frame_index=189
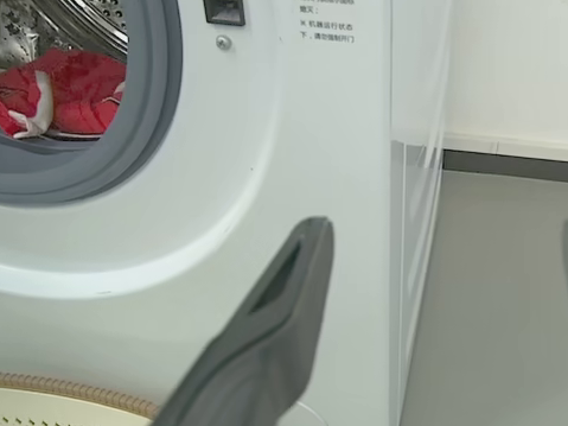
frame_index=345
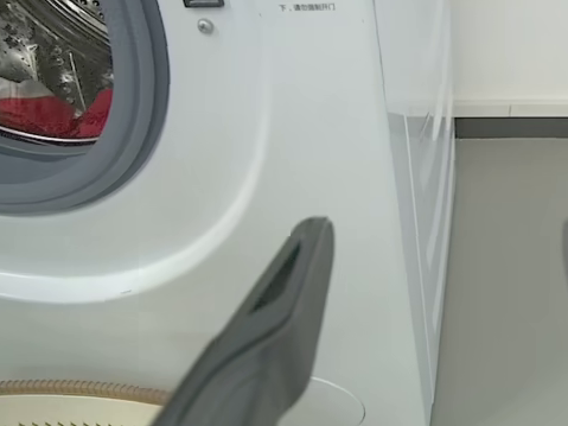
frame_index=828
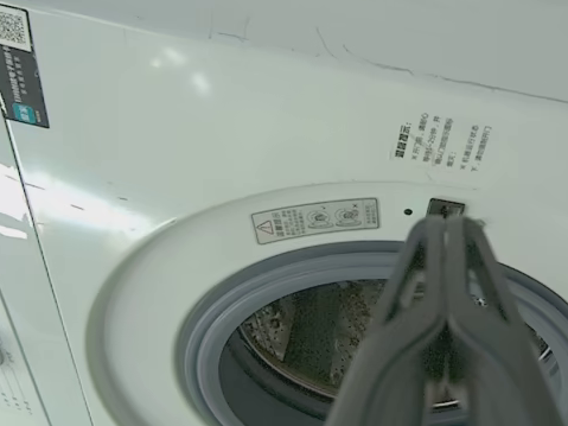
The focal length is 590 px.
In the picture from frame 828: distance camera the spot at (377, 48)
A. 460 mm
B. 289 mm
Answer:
B
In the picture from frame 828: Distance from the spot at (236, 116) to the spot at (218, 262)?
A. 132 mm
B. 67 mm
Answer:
A
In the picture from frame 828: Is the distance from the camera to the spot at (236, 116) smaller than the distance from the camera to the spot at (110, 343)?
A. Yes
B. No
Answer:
A
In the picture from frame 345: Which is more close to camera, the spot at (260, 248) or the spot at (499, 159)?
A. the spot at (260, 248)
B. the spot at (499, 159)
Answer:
A
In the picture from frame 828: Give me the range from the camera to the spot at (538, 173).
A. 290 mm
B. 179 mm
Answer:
A
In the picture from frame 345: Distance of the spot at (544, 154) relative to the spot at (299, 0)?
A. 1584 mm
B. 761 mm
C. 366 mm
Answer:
B
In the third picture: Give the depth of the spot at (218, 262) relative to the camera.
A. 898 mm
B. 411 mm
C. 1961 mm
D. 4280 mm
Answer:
B
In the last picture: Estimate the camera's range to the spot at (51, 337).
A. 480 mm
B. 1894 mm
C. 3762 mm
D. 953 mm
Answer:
A
